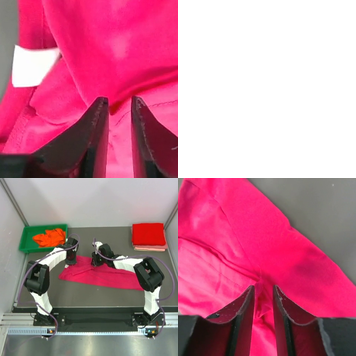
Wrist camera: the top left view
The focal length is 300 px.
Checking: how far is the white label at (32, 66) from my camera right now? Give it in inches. ~6.7 in
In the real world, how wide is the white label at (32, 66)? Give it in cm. ~2.1 cm
